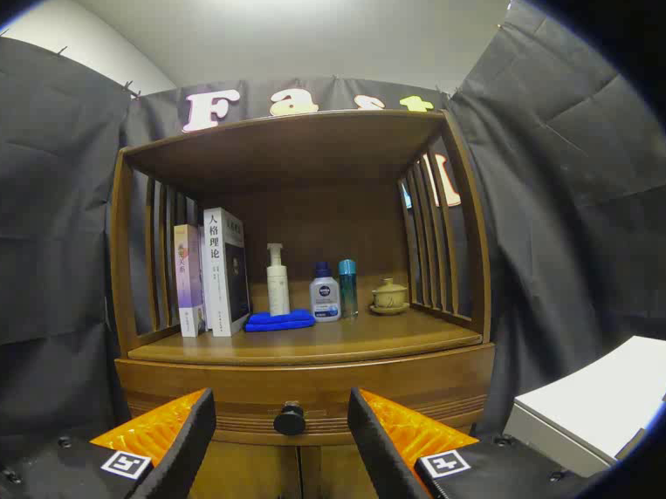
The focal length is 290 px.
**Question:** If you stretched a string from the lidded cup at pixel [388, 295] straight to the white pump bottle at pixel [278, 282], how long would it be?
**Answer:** 9.2 inches

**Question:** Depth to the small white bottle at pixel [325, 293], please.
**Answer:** 22.5 inches

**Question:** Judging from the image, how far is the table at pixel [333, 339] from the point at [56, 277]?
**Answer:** 34.5 inches

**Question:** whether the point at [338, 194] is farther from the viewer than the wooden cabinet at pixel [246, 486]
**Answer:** yes

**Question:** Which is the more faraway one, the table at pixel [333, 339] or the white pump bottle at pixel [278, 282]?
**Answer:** the white pump bottle

